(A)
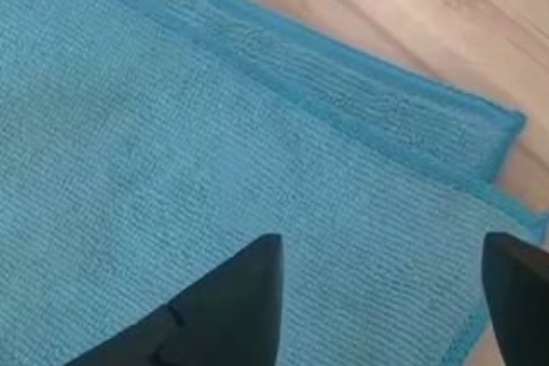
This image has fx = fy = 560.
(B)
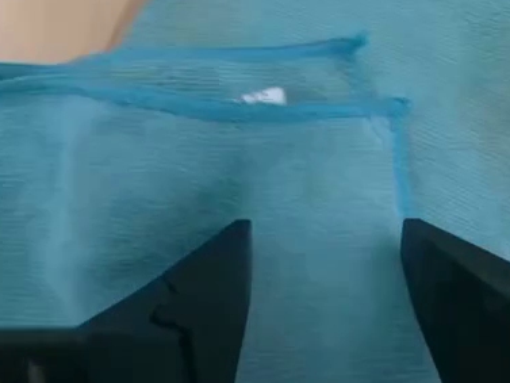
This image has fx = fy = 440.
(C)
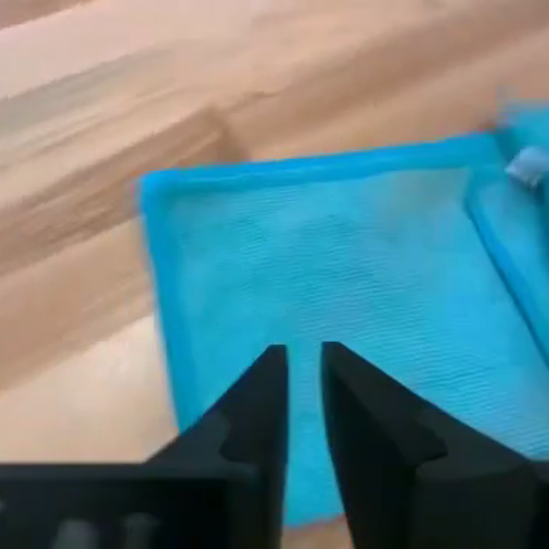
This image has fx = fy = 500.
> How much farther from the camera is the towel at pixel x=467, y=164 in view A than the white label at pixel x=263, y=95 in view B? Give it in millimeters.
28 mm
